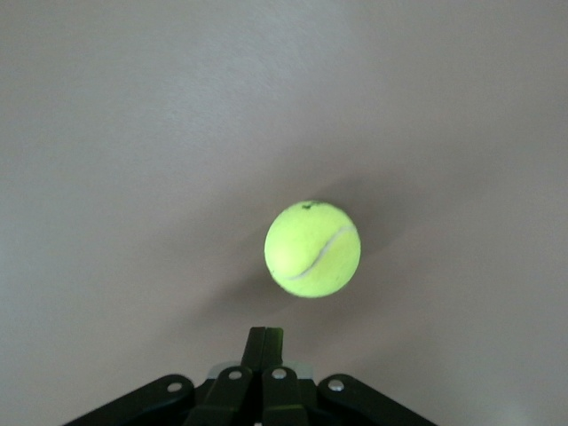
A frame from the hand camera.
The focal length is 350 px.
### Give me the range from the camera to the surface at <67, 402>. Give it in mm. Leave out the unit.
287

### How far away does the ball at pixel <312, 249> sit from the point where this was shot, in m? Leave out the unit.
0.217

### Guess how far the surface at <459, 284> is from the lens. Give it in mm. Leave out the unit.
279

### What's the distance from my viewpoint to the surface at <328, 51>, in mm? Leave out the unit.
235

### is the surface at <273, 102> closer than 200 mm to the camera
nope

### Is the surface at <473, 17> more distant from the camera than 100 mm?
yep

